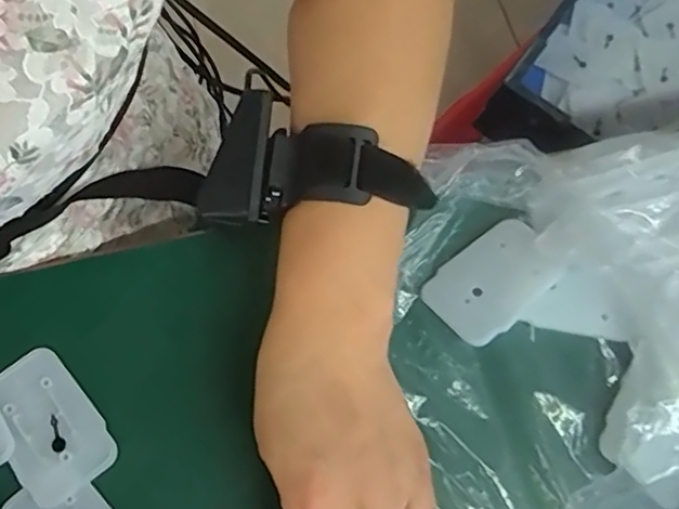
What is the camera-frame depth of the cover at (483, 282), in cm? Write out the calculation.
Opposite edges: (443, 321), (537, 236)
Physical size across the view ≈ 6.6 cm
Apparent size = sqrt((537 - 443)^2 + (321 - 236)^2) = 127 px
Focal length ≈ 640 px
Distance from the camera = focal length * physical size / apparent size = 640 * 6.6 / 127 = 33.3 cm
